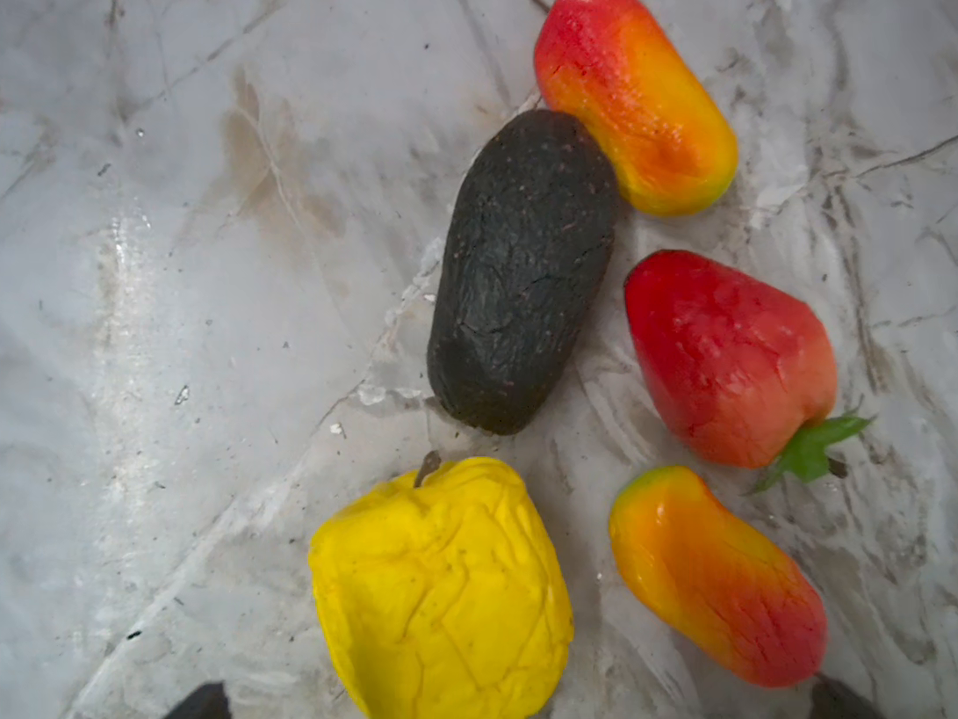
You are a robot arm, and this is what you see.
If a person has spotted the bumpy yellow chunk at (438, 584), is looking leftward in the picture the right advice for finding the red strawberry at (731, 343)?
no

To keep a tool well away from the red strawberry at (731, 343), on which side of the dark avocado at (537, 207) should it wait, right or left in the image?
left

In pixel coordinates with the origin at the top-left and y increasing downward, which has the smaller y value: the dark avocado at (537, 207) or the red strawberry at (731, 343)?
the dark avocado

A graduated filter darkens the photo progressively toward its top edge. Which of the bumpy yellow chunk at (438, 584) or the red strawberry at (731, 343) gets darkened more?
the red strawberry

